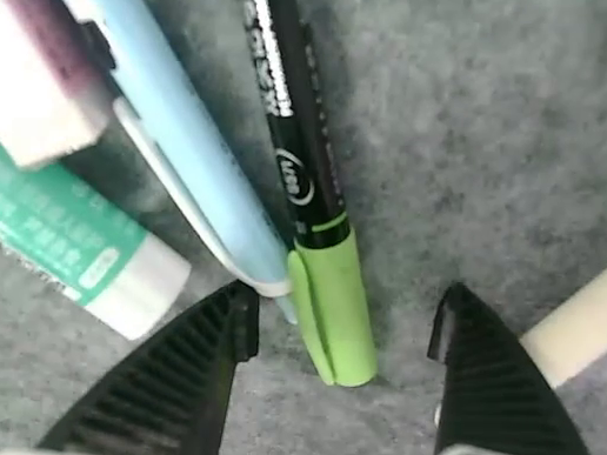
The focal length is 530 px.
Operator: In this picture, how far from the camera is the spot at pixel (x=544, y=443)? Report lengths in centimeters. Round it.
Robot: Roughly 8 centimeters
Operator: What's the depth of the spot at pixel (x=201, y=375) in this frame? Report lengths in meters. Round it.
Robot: Roughly 0.10 meters
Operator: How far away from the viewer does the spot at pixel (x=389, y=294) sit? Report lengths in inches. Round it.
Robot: Roughly 5 inches
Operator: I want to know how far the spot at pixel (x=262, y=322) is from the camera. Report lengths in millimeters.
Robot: Roughly 128 millimeters
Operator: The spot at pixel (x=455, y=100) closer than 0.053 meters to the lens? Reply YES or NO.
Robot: NO
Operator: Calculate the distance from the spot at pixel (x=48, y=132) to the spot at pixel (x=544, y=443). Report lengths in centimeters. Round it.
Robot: Roughly 9 centimeters
